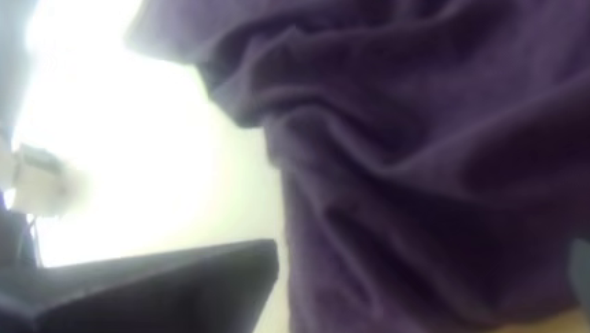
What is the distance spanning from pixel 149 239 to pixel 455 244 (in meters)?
0.258

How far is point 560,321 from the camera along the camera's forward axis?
0.165m

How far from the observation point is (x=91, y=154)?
1.522 ft

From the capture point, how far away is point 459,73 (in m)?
0.209

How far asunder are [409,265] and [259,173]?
0.142m

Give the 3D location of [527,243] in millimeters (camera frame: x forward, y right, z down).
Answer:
(154, 82, 29)

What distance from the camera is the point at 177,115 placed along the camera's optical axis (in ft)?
1.211

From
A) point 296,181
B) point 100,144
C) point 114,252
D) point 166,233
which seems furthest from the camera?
point 100,144

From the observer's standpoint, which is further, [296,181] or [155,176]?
[155,176]

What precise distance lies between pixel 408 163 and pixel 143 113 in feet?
0.972

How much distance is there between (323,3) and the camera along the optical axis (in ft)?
0.872

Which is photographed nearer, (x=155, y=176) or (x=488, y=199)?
(x=488, y=199)

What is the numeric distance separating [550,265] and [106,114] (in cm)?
43.4

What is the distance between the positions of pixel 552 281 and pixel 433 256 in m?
0.045

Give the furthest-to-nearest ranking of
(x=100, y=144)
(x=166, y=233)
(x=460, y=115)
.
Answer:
1. (x=100, y=144)
2. (x=166, y=233)
3. (x=460, y=115)

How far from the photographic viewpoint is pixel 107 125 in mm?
452

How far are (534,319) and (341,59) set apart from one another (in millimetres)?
152

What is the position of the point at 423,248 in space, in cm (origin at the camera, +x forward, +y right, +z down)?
(17.0, 4.7, 3.1)

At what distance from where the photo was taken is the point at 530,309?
0.489 ft

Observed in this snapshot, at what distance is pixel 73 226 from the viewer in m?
0.458

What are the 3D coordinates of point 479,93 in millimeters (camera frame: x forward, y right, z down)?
(198, 82, -33)

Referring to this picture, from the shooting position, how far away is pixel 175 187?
1.142 feet

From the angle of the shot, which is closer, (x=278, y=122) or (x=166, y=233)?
(x=278, y=122)
